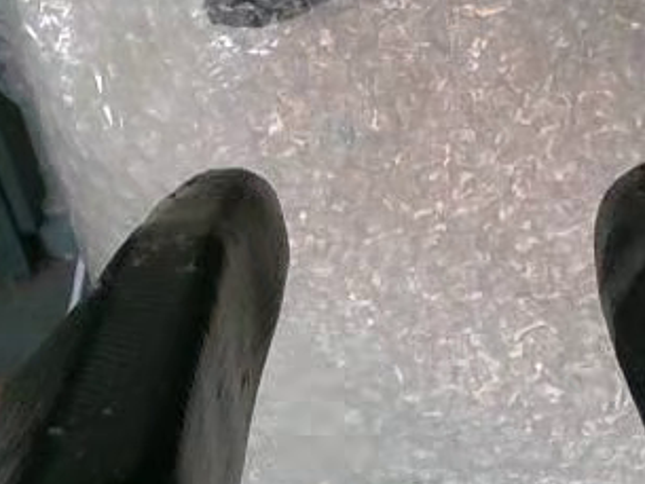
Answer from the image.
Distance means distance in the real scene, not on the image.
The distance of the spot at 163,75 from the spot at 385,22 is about 55 mm.
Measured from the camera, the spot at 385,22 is 183 mm away.
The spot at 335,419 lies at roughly 264 mm from the camera.
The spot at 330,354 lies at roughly 249 mm from the camera.
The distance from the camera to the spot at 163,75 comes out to 203 mm.
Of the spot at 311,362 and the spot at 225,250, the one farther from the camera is the spot at 311,362.
